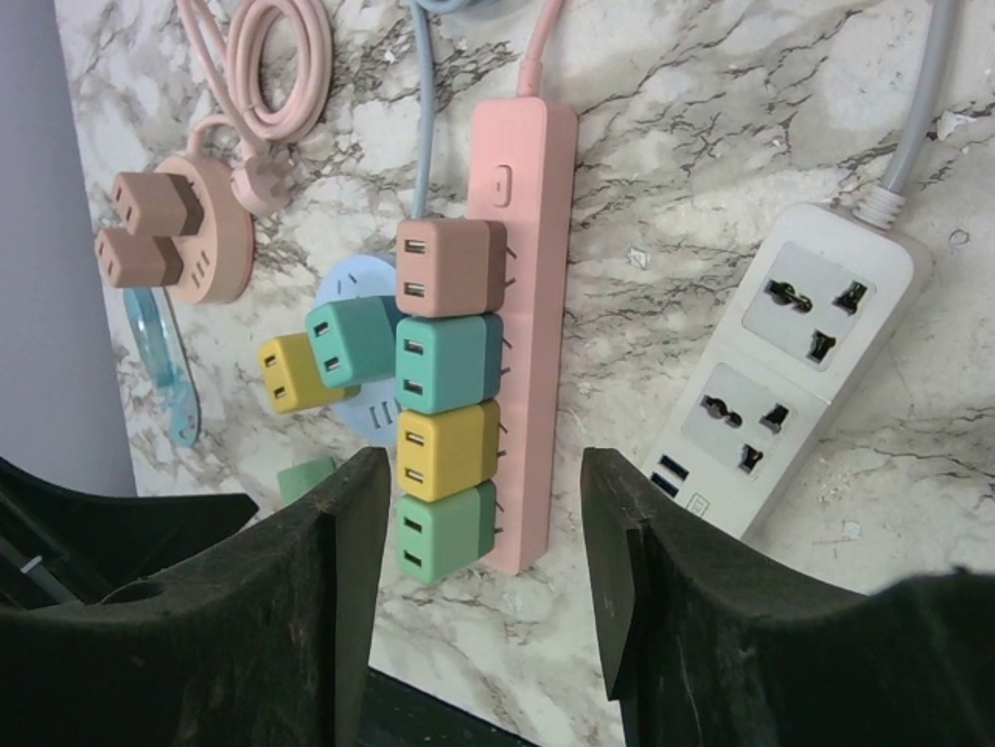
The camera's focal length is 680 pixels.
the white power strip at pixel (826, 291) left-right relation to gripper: right
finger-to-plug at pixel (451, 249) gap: 15.2 cm
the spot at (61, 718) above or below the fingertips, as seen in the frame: below
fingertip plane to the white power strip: 8.3 cm
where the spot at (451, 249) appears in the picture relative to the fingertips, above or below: above
